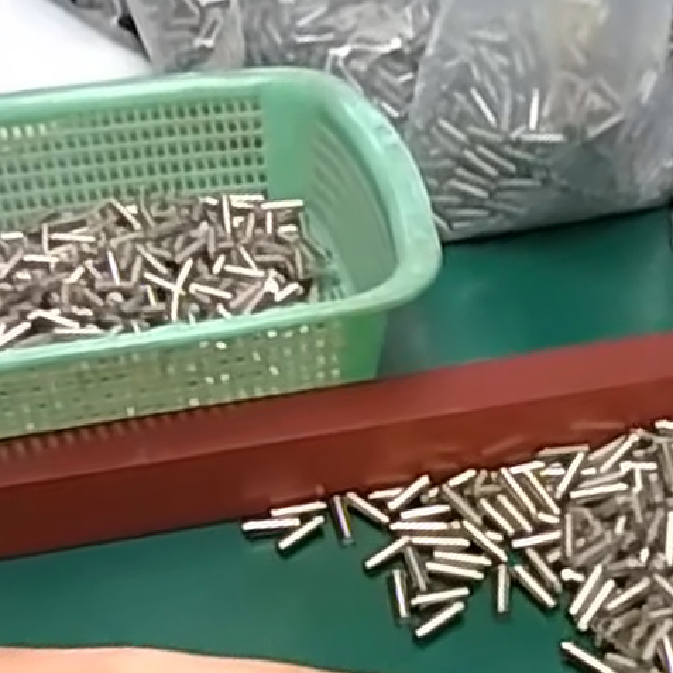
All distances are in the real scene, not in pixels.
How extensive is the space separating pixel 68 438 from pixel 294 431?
0.084 meters

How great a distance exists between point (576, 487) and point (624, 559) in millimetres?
39

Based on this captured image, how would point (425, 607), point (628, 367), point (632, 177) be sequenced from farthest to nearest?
point (632, 177)
point (628, 367)
point (425, 607)

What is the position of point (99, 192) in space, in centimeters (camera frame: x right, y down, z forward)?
(-12.0, -7.2, 57.2)

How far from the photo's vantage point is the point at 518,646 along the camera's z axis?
1.235ft

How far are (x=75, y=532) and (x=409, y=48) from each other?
0.316m

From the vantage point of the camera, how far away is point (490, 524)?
1.369 feet

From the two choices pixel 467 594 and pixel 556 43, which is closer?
pixel 467 594

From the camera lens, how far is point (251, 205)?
58.1cm

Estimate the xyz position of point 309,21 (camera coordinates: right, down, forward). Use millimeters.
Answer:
(-14, -161, 588)

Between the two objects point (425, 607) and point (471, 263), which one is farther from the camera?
point (471, 263)

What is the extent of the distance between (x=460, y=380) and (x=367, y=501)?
2.32 inches

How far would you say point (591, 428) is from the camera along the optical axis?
0.444 m

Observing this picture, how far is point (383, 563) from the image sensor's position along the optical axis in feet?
1.328

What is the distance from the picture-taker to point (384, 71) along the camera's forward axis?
1.934ft

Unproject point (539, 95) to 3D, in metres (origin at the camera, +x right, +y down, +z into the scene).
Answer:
(0.094, -0.110, 0.523)

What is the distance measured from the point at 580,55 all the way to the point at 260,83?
0.510 feet

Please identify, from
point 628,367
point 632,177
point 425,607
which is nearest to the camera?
point 425,607

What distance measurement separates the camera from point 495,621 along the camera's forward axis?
385 mm

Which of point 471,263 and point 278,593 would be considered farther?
point 471,263

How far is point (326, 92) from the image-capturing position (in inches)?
21.68

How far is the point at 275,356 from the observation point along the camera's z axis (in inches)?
18.74

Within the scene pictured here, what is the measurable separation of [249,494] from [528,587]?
111 mm
